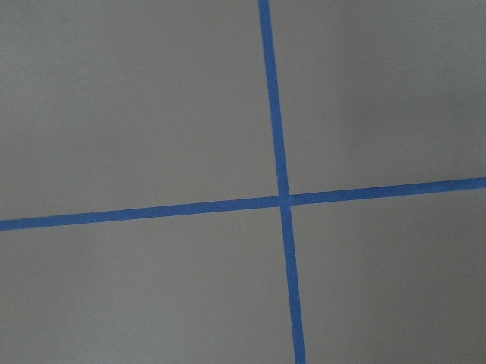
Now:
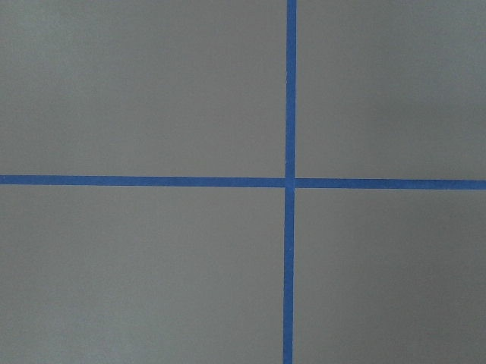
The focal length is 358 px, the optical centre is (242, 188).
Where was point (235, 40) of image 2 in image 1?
[208, 52]
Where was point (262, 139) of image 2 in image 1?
[249, 155]
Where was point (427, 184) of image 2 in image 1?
[436, 187]
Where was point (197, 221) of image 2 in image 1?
[188, 253]
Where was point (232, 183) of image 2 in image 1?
[221, 207]
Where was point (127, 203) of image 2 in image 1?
[110, 240]
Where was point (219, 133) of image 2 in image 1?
[201, 154]
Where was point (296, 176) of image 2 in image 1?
[290, 192]
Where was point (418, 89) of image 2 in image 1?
[415, 83]
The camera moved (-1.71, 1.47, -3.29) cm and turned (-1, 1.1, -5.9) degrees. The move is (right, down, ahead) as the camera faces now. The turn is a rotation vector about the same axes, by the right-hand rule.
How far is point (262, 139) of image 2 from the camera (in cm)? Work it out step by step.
In image 1: (249, 155)
Lens distortion: small
Corrected for the turn = (249, 155) rotated by (1, -1.1, 5.9) degrees = (246, 149)
Disparity in x = 246 - 262 = -16 px
Pixels from centre = 246 - 242 = 4 px
Depth = (focal length * move right - pixels from centre * move ahead) / disparity = (358 * (-1.71) - 4 * (-3.29)) / (-16) = (-612.18 - (-13.16)) / (-16) = -599.02 / (-16) = 37.4 cm
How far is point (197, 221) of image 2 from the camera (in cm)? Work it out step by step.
In image 1: (188, 253)
Lens distortion: small
Corrected for the turn = (188, 253) rotated by (1, -1.1, 5.9) degrees = (175, 241)
Disparity in x = 175 - 197 = -22 px
Pixels from centre = 175 - 242 = -67 px
Depth = (focal length * move right - pixels from centre * move ahead) / disparity = (358 * (-1.71) - (-67) * (-3.29)) / (-22) = (-612.18 - 220.43) / (-22) = -832.61 / (-22) = 37.8 cm
